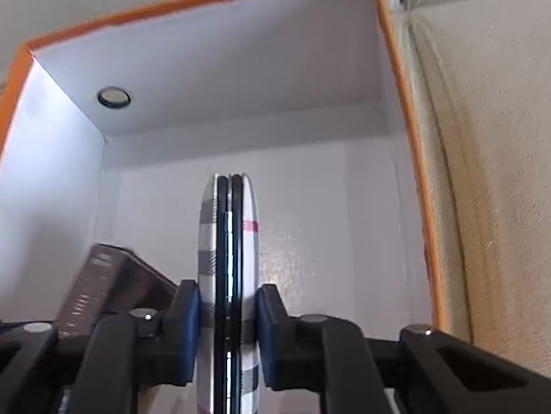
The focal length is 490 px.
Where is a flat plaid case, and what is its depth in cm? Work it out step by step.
Location: (229, 255)
Opposite edges: (200, 295), (255, 295)
Size in the image = 255 − 200 = 55 px
Real size ≈ 1.5 cm
Distance from the camera = focal length × real size ÷ size in the image = 490 × 1.5 ÷ 55 = 13.4 cm
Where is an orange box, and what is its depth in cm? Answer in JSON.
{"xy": [417, 158], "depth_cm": 17.0}
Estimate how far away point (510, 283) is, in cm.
22.6
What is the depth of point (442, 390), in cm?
6.4
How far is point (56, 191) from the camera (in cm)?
29.1
